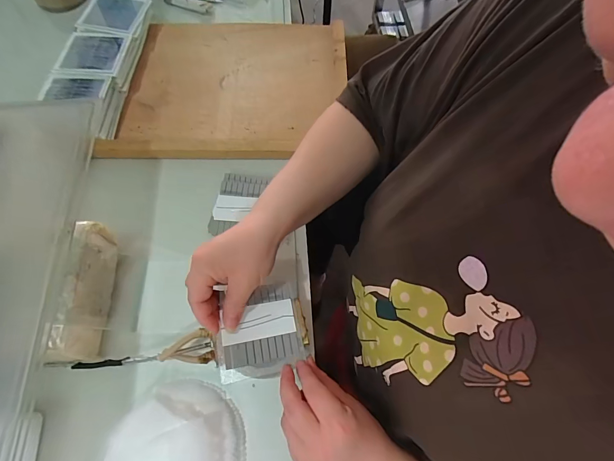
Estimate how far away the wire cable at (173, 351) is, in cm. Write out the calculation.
Edge pixels: (44, 362), (215, 354)
True size ~ 19.0 cm
Size in the image = sqrt((215 - 44)**2 + (362 - 354)**2) = 171 px
Focal length ~ 330 px
Distance = focal length * true size / size in the image = 330 * 19.0 / 171 = 36.7 cm
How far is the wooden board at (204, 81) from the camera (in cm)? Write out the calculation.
Edge pixels: (95, 156), (342, 24)
True size ~ 47.1 cm
Size in the image = sqrt((342 - 95)**2 + (156 - 24)**2) = 280 px
Distance = focal length * true size / size in the image = 330 * 47.1 / 280 = 55.5 cm
